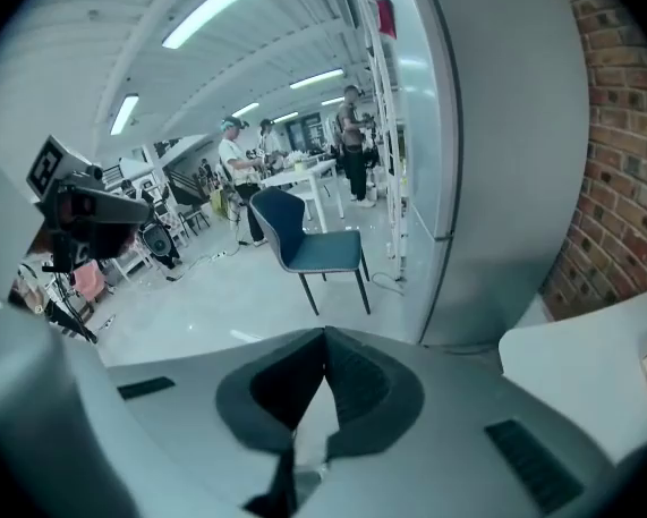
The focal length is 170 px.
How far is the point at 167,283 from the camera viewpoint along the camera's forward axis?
200.1 cm

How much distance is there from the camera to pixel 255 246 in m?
2.211

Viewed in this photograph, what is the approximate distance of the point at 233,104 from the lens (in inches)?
117.80

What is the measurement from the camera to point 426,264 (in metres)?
0.530

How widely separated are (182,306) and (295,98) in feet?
16.189

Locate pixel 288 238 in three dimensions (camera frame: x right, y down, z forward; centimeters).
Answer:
(-21.0, -12.1, 100.1)

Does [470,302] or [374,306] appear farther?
[374,306]

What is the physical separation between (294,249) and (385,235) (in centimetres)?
113.2

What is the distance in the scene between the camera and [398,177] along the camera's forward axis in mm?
805

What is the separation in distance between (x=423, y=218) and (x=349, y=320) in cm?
78.4

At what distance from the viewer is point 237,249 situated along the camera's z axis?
2.261 metres

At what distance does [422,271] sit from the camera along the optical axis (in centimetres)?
60.3

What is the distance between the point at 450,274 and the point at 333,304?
0.836 metres

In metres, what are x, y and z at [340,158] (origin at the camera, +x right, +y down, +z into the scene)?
(0.255, -1.501, 2.296)

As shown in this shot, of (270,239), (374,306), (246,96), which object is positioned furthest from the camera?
(246,96)

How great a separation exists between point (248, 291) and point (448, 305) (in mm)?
1508

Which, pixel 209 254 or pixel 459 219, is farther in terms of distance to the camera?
pixel 209 254

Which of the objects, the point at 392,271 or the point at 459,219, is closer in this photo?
the point at 459,219

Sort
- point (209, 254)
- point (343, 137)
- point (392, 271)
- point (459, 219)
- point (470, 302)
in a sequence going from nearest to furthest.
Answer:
1. point (459, 219)
2. point (470, 302)
3. point (392, 271)
4. point (343, 137)
5. point (209, 254)

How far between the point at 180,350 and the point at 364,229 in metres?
2.167

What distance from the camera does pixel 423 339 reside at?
744mm

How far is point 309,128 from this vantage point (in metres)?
3.677

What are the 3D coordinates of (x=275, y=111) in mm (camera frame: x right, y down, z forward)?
(-1265, -3853, 3504)
